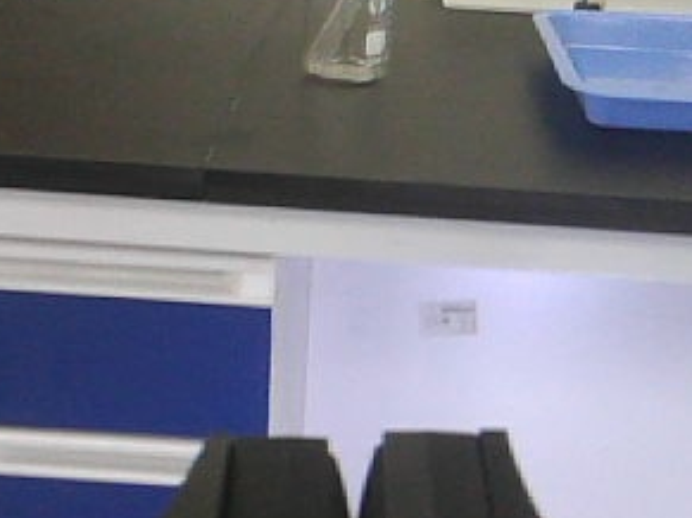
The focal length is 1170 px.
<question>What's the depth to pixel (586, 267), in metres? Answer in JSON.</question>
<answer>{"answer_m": 0.75}</answer>
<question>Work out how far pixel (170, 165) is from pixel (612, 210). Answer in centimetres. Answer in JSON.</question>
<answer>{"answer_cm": 27}</answer>
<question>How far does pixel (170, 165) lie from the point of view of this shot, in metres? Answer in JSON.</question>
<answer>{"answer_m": 0.73}</answer>
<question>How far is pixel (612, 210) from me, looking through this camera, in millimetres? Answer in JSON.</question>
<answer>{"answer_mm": 720}</answer>
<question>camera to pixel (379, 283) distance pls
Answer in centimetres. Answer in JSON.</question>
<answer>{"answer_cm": 116}</answer>
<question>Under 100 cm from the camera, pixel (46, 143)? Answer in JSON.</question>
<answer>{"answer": true}</answer>
